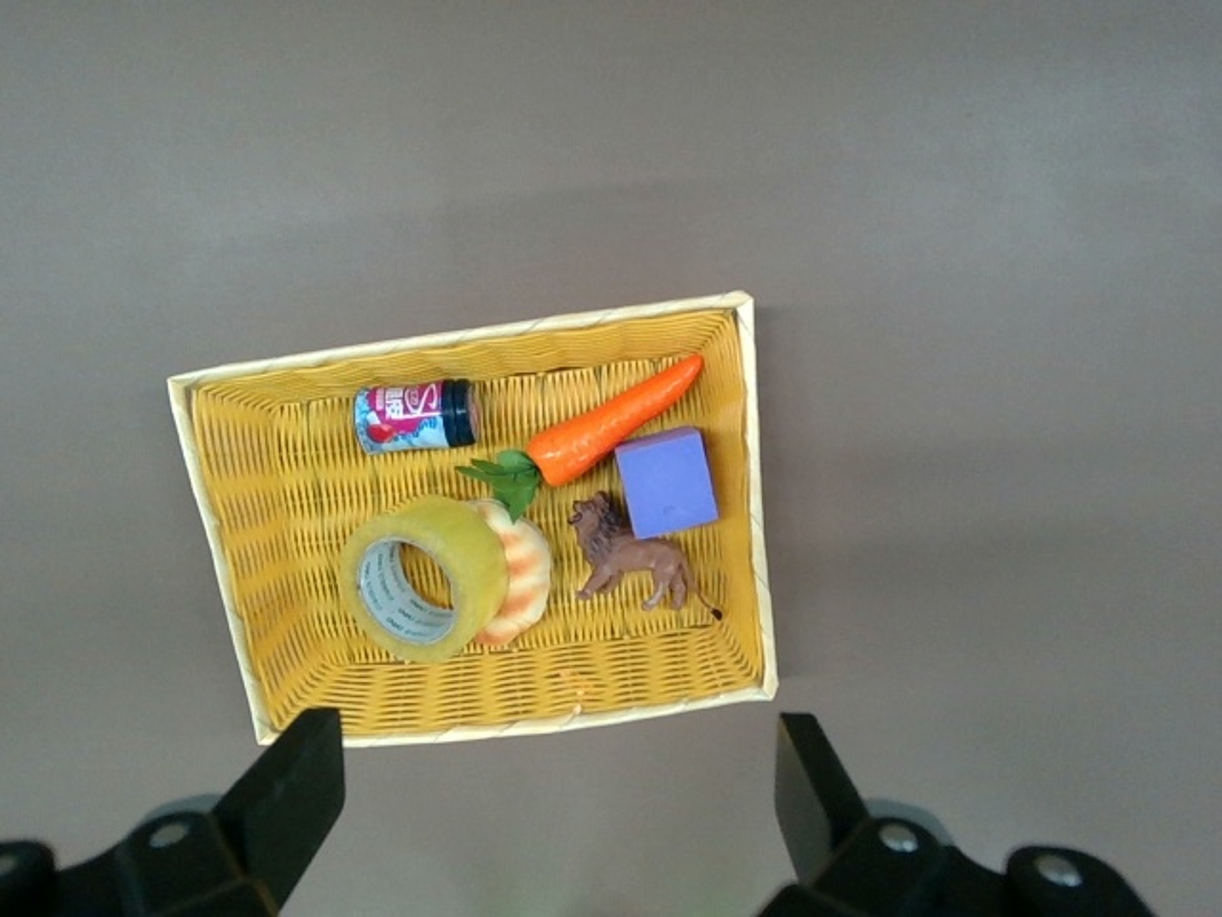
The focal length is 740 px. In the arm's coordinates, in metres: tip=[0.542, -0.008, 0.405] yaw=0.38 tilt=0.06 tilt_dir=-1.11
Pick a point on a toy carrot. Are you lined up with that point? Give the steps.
Toy carrot: pixel (569, 447)
Going straight down, the gripper lands at: (592, 452)
Gap right in the image: about -0.016 m
Gap up in the image: about 0.004 m
Image right, in the arm's axes = (cos(yaw), sin(yaw)) = (cos(0.38), sin(0.38)) = (0.929, 0.371)
Image up, in the arm's axes = (-sin(yaw), cos(yaw)) = (-0.371, 0.929)
Move = gap right * image right + gap up * image up = -0.016 * (0.929, 0.371) + 0.004 * (-0.371, 0.929) = (-0.016, -0.002) m
New position = tip + move = (0.542, -0.008) + (-0.016, -0.002) = (0.526, -0.010) m
Distance to move = sqrt((-0.016)^2 + (-0.002)^2) = 0.016 m
Lined up (within 0.02 m)? 0.016 < 0.02, so yes
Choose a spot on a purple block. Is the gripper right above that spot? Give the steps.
Purple block: pixel (663, 467)
Going straight down, the gripper lands at: (592, 452)
Gap right in the image: about 0.049 m
Gap up in the image: about -0.007 m
Image right, in the arm's axes = (cos(yaw), sin(yaw)) = (cos(0.38), sin(0.38)) = (0.929, 0.371)
Image up, in the arm's axes = (-sin(yaw), cos(yaw)) = (-0.371, 0.929)
Move = gap right * image right + gap up * image up = 0.049 * (0.929, 0.371) + (-0.007) * (-0.371, 0.929) = (0.048, 0.012) m
New position = tip + move = (0.542, -0.008) + (0.048, 0.012) = (0.590, 0.004) m
Distance to move = sqrt(0.048^2 + 0.012^2) = 0.049 m
Lined up (within 0.02 m)? 0.049 >= 0.02, so no
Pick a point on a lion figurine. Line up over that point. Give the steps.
Lion figurine: pixel (608, 543)
Going straight down, the gripper lands at: (592, 452)
Gap right in the image: about 0.010 m
Gap up in the image: about -0.070 m
Image right, in the arm's axes = (cos(yaw), sin(yaw)) = (cos(0.38), sin(0.38)) = (0.929, 0.371)
Image up, in the arm's axes = (-sin(yaw), cos(yaw)) = (-0.371, 0.929)
Move = gap right * image right + gap up * image up = 0.010 * (0.929, 0.371) + (-0.070) * (-0.371, 0.929) = (0.035, -0.061) m
New position = tip + move = (0.542, -0.008) + (0.035, -0.061) = (0.577, -0.069) m
Distance to move = sqrt(0.035^2 + (-0.061)^2) = 0.070 m
Lined up before moving (within 0.02 m)? 0.070 >= 0.02, so no
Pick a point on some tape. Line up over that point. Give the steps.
Tape: pixel (422, 631)
Going straight down, the gripper lands at: (592, 452)
Gap right in the image: about -0.125 m
Gap up in the image: about -0.130 m
Image right, in the arm's axes = (cos(yaw), sin(yaw)) = (cos(0.38), sin(0.38)) = (0.929, 0.371)
Image up, in the arm's axes = (-sin(yaw), cos(yaw)) = (-0.371, 0.929)
Move = gap right * image right + gap up * image up = -0.125 * (0.929, 0.371) + (-0.130) * (-0.371, 0.929) = (-0.068, -0.167) m
New position = tip + move = (0.542, -0.008) + (-0.068, -0.167) = (0.474, -0.175) m
Distance to move = sqrt((-0.068)^2 + (-0.167)^2) = 0.180 m
Lined up before moving (within 0.02 m)? 0.180 >= 0.02, so no
